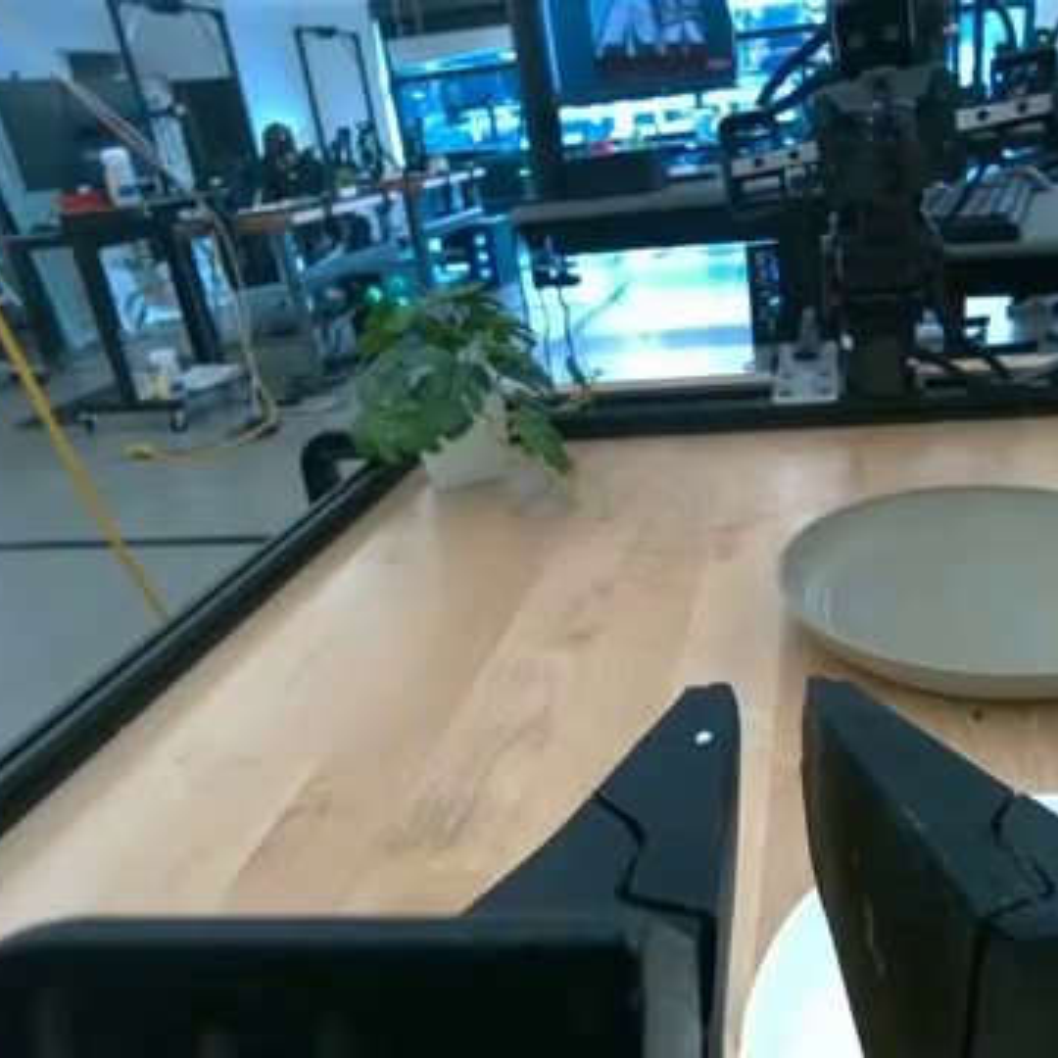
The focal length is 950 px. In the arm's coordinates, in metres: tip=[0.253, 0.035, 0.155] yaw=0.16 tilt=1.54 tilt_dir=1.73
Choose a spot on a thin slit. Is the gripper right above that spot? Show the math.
Thin slit: at (771, 739)
Spot straight below the gripper: below the image
Gap right in the image ≈ 0.015 m
Gap up in the image ≈ 0.229 m
Image right, in the arm's axes = (cos(yaw), sin(yaw)) = (cos(0.16), sin(0.16)) = (0.987, 0.159)
Image up, in the arm's axes = (-sin(yaw), cos(yaw)) = (-0.159, 0.987)
Move = gap right × image right + gap up × image up = 0.015 × (0.987, 0.159) + 0.229 × (-0.159, 0.987) = (-0.022, 0.228) m
New position = tip + move = (0.253, 0.035) + (-0.022, 0.228) = (0.231, 0.263) m
Distance to move = √((-0.022)² + 0.228²) = 0.229 m
Lined up (within 0.02 m)? 0.229 ≥ 0.02, so no
